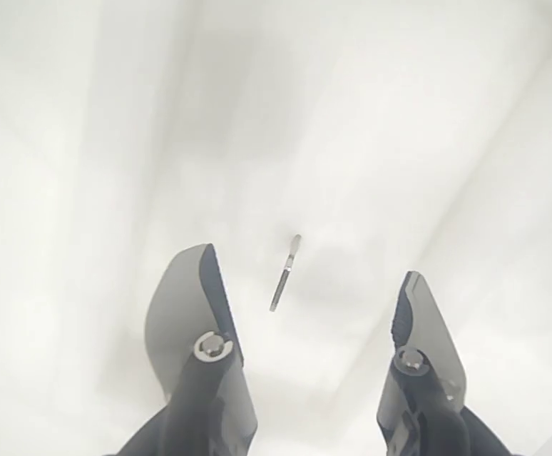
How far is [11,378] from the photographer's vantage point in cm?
21.3

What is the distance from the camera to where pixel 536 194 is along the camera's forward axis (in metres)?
0.160

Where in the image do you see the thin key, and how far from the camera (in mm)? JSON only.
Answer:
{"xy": [284, 273], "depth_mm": 179}

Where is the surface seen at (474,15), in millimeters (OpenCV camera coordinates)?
(79, -85, 136)

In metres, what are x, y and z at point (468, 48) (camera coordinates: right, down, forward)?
(0.079, -0.074, 0.141)

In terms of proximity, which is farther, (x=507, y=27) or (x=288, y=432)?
(x=288, y=432)

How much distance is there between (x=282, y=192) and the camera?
0.539ft

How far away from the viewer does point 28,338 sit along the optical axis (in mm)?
201

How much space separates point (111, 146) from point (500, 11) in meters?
0.170

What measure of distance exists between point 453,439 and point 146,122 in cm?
15.8

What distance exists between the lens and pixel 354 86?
0.148 meters

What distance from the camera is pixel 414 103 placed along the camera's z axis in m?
0.149

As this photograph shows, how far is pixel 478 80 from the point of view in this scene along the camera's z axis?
14.5 centimetres

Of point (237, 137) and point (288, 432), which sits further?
point (288, 432)

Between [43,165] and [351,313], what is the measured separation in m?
0.165

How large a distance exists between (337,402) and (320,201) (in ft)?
0.459

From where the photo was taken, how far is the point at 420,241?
0.172 meters

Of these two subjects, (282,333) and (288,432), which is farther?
(288,432)
